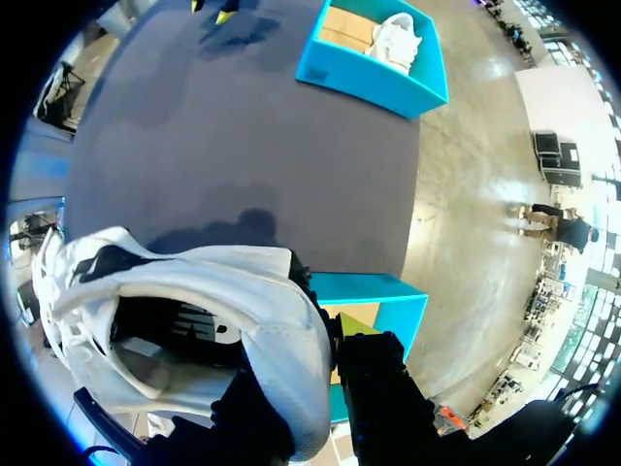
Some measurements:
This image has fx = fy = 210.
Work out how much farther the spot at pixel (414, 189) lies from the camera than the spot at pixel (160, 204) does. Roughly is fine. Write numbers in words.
One hundred sixty-seven millimetres.
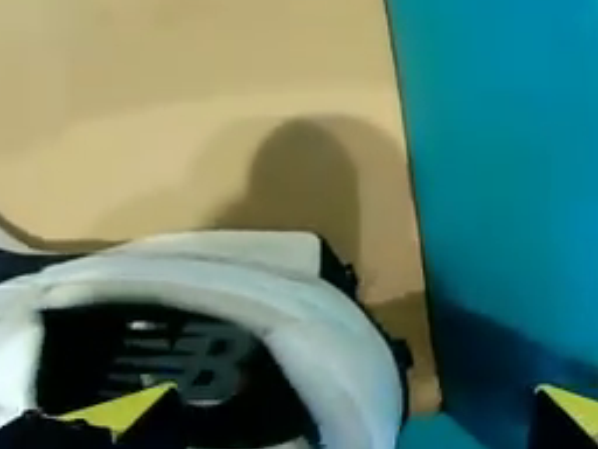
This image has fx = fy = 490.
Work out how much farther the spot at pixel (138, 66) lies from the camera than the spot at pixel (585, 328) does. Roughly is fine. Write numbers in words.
Ninety-seven millimetres.
